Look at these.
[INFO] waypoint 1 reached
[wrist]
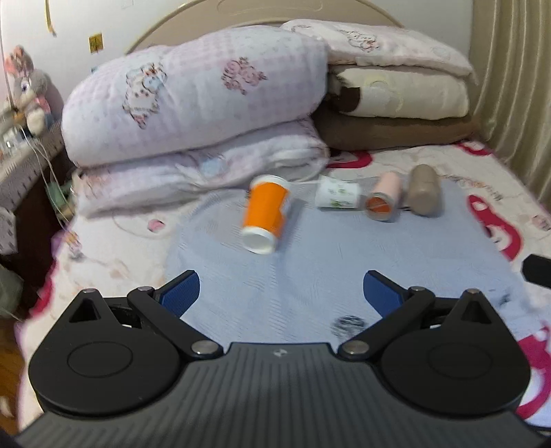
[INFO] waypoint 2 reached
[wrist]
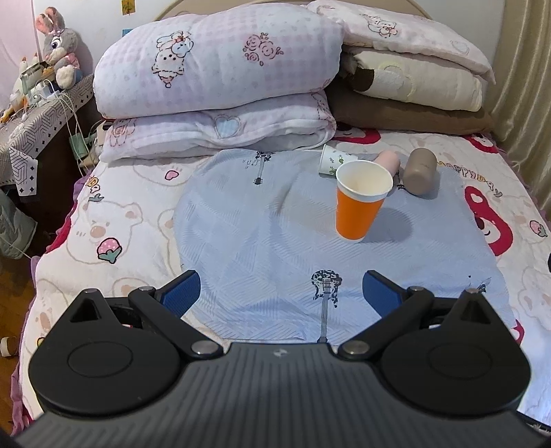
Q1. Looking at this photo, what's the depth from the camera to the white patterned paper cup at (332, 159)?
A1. That's 53.4 centimeters.

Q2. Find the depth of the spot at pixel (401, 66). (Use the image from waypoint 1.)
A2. 59.5 centimeters, roughly.

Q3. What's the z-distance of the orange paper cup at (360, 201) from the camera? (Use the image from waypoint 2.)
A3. Somewhere near 36.3 centimeters.

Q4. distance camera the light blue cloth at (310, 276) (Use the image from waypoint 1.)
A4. 41.2 centimeters or so.

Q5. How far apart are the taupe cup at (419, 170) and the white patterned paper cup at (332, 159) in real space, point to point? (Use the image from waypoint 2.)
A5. Roughly 19.3 centimeters.

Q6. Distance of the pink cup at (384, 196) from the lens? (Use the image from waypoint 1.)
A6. I'd estimate 46.3 centimeters.

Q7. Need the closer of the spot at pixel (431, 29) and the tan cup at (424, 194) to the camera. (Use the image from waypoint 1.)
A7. The tan cup at (424, 194) is in front.

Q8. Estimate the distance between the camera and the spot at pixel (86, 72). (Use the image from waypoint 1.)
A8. Somewhere near 80.1 centimeters.

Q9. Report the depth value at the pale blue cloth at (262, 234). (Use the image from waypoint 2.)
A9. It's 46.8 centimeters away.

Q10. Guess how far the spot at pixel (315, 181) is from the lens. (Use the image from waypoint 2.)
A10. Around 56.5 centimeters.

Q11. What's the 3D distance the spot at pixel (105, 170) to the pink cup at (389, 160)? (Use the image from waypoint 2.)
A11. It's about 75.6 centimeters.

